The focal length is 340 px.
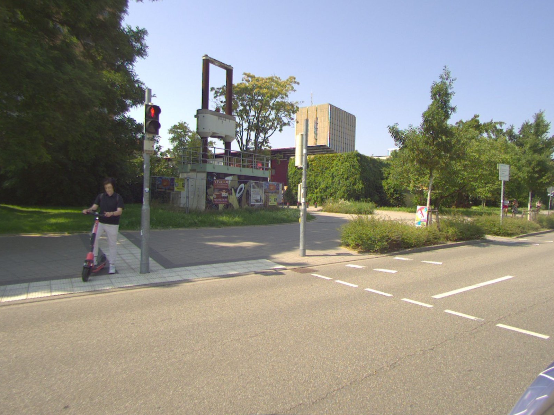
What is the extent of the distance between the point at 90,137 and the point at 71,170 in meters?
6.57

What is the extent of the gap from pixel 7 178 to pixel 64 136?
11.2 metres

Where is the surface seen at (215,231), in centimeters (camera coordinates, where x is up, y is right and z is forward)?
(-85, -222, 1244)

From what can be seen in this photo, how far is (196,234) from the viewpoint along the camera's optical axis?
11.5m

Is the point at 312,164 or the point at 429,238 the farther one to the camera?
the point at 312,164

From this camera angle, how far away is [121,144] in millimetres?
15113

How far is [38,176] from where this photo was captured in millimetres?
18377

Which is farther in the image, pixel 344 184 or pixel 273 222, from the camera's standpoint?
pixel 344 184

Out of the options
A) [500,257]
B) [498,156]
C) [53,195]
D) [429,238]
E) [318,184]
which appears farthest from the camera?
[318,184]

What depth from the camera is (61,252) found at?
26.5 feet

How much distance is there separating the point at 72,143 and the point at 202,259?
8947mm

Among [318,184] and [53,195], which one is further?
[318,184]

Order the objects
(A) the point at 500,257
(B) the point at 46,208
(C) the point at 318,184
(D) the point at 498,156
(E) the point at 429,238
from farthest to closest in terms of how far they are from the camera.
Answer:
(C) the point at 318,184
(D) the point at 498,156
(B) the point at 46,208
(E) the point at 429,238
(A) the point at 500,257

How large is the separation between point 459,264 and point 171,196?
14550 mm

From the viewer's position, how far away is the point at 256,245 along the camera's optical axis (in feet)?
33.5

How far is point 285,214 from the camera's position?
18.1m

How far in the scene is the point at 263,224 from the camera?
1501 centimetres

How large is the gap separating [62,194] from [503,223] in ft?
75.7

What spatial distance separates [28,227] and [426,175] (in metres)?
28.4

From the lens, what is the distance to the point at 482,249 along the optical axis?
11.0m

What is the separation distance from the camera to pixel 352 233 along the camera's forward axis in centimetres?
1063

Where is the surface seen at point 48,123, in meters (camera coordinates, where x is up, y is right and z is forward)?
(2.55, -7.20, 10.78)

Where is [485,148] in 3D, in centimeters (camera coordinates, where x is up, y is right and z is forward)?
(469, 1712, 2822)
